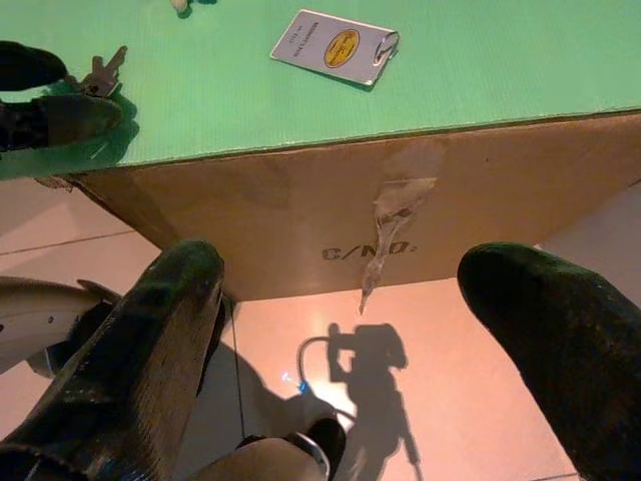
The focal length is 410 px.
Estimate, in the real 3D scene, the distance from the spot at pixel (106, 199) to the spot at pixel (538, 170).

37.5 centimetres

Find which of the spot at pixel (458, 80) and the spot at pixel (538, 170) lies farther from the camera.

The spot at pixel (538, 170)

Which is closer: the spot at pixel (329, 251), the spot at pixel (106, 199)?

The spot at pixel (106, 199)

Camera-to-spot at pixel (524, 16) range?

29.9 centimetres

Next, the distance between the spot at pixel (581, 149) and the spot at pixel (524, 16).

11.8 centimetres

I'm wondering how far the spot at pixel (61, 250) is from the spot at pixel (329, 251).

62.4 centimetres

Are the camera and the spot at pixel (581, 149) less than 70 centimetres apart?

Yep

